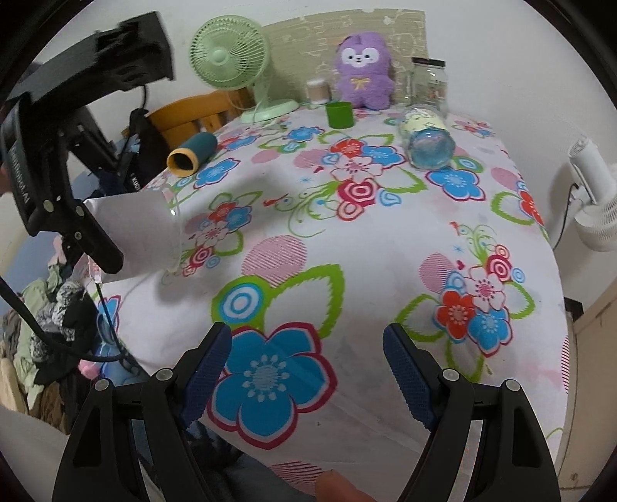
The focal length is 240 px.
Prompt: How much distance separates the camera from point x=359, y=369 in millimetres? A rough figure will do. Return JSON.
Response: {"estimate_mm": 137}

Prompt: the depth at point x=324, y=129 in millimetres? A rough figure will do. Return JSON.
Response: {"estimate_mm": 400}

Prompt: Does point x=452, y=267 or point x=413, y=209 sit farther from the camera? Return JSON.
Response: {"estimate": "point x=413, y=209"}

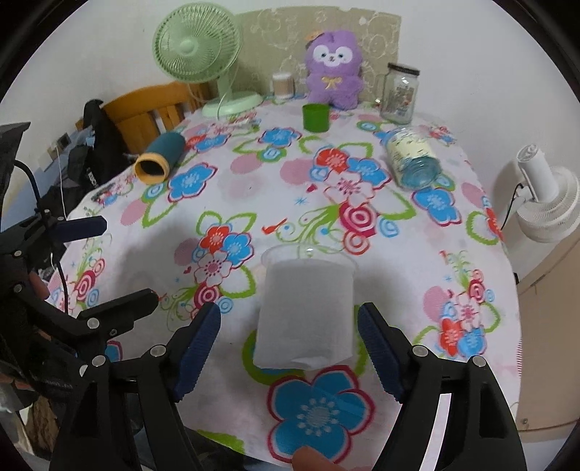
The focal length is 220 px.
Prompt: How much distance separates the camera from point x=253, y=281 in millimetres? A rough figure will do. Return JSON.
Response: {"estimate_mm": 212}

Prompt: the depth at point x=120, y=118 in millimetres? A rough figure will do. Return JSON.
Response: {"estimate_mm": 652}

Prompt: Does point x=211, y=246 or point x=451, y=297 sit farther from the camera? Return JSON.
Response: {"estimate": "point x=211, y=246"}

